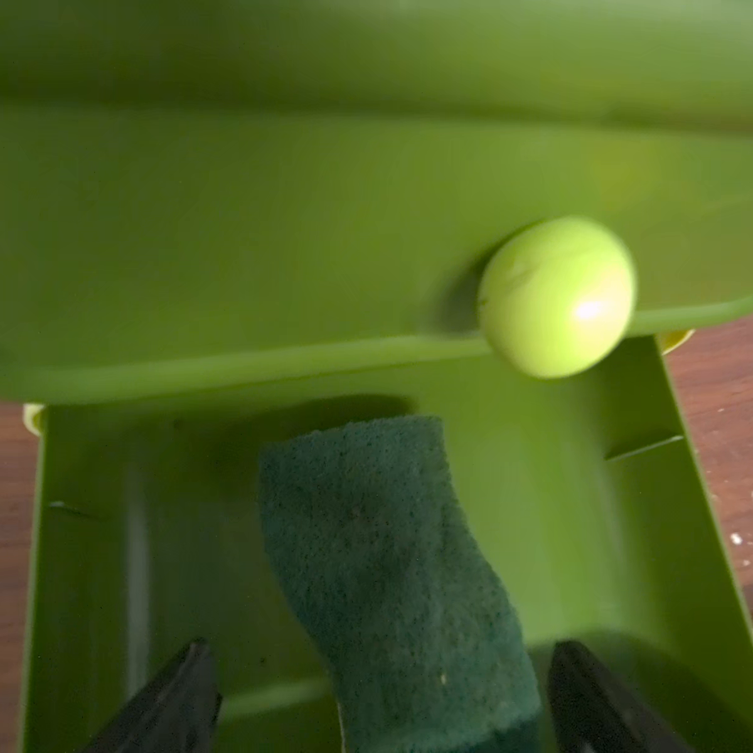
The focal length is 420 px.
### To get to the sponge at <384, 553>, must the drawer at <625, 522> move right or left in the picture?
left

### Is a 1 inch forward movement of the gripper going to undershoot the drawer at <625, 522> with the fingertips?
yes

